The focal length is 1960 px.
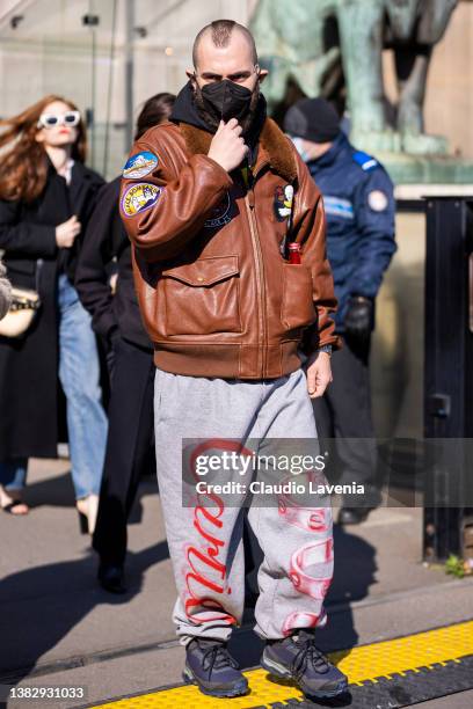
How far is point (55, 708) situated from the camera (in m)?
5.61

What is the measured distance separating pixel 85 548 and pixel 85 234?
132cm

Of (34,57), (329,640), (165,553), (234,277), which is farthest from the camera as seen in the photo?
(34,57)

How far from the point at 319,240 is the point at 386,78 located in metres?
9.93

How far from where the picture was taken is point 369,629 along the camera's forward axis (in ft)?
22.0

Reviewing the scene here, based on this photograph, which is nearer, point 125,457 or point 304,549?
point 304,549

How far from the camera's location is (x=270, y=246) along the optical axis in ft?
18.0

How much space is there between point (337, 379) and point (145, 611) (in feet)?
7.62

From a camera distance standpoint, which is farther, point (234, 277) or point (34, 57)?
point (34, 57)

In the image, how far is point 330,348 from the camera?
5977 mm

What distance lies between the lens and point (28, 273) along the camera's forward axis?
28.2 feet

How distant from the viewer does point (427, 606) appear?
7.06 metres

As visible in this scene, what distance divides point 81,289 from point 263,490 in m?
2.31

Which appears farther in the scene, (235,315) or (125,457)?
(125,457)

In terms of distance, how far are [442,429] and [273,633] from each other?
2123 mm

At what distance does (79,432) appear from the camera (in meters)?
8.52

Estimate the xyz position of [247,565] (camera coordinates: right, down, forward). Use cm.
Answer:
(4, 70, 647)

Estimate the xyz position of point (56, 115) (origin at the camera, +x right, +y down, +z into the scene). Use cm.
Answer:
(-79, -104, 856)

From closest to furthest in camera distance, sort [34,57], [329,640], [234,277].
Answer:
[234,277], [329,640], [34,57]

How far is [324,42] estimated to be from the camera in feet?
40.2

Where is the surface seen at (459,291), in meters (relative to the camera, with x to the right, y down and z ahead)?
(0.86, -0.24, 7.57)

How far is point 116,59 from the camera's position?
36.5 ft

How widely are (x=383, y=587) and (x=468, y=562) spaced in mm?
388
